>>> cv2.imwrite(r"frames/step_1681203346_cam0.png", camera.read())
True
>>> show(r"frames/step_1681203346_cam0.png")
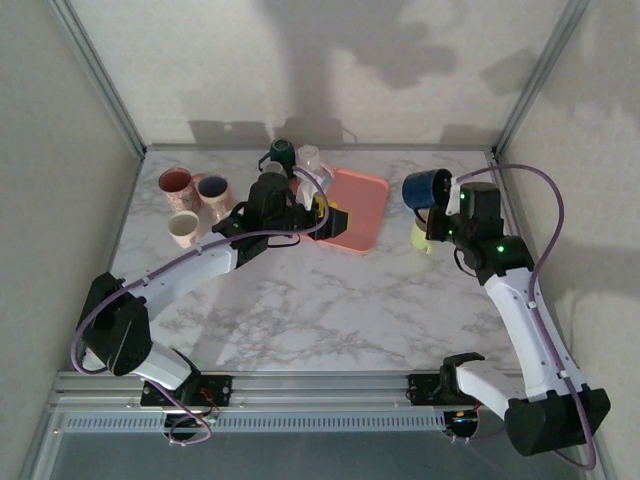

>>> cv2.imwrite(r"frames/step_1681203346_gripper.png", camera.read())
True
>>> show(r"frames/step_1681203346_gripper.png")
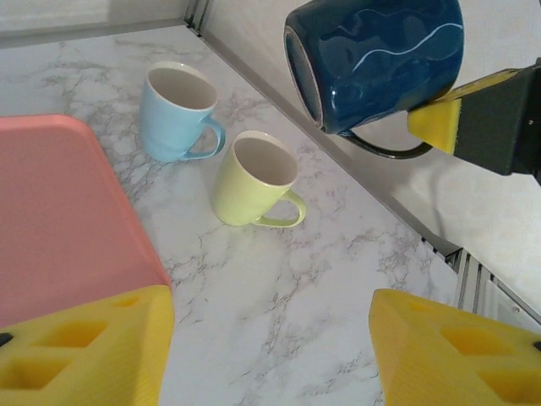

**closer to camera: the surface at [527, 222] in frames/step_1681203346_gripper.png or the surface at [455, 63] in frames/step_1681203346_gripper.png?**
the surface at [455, 63] in frames/step_1681203346_gripper.png

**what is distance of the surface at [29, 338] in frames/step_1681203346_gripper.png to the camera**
64 millimeters

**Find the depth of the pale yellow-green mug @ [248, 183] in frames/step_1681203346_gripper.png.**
346 millimeters

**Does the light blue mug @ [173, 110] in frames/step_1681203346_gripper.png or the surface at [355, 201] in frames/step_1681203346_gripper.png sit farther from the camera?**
the surface at [355, 201] in frames/step_1681203346_gripper.png

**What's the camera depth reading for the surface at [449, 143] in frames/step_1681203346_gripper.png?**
208 millimeters

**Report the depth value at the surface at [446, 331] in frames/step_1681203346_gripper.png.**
70 millimeters

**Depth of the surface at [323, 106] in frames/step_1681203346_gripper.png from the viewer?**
199 millimeters

